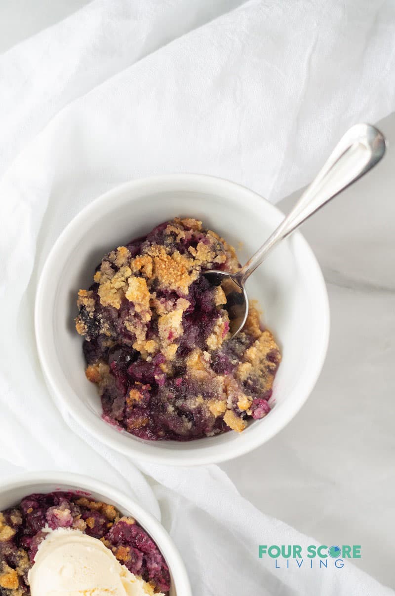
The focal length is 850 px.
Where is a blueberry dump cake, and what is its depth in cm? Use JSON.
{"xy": [172, 339], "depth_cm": 33.8}
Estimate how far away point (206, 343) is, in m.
0.342
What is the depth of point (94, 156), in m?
0.374
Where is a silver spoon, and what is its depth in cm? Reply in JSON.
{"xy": [313, 197], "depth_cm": 32.2}
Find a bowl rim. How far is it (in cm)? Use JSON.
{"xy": [154, 447], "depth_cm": 33.5}
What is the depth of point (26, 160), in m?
0.368
